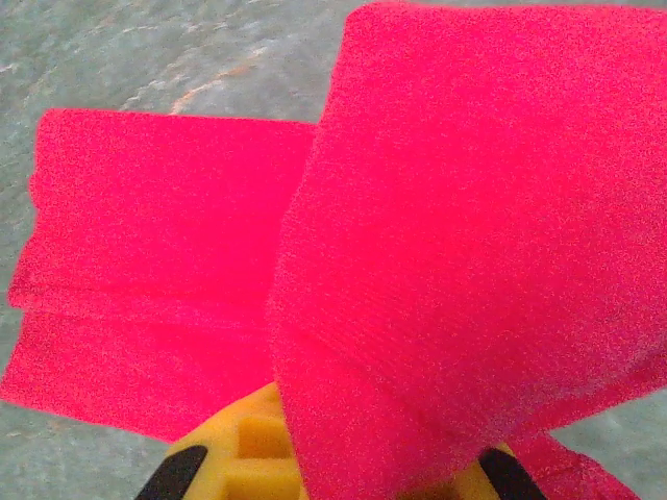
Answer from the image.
Pixel (91, 461) lies at roughly 12 inches from the camera.
The depth of pixel (567, 434) is 9 inches.
The z-distance from the camera to pixel (213, 230) is 11 inches.
In this image, the depth of pixel (189, 244) is roughly 11 inches.
The real-world distance between pixel (90, 23) and pixel (149, 288) is approximately 9 inches.
The image puts pixel (149, 288) at a depth of 12 inches.
